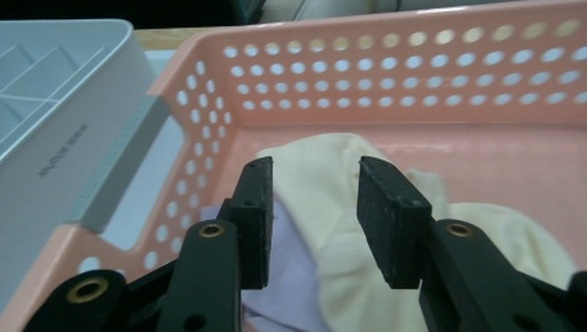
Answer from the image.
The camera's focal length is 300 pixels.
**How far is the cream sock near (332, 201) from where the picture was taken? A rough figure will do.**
roughly 17 cm

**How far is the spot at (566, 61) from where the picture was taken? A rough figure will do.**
roughly 17 cm

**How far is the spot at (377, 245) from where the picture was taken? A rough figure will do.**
roughly 9 cm

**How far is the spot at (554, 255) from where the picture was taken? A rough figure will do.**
roughly 14 cm

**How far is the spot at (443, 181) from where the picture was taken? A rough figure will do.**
roughly 19 cm

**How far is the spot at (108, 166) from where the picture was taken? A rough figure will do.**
roughly 14 cm

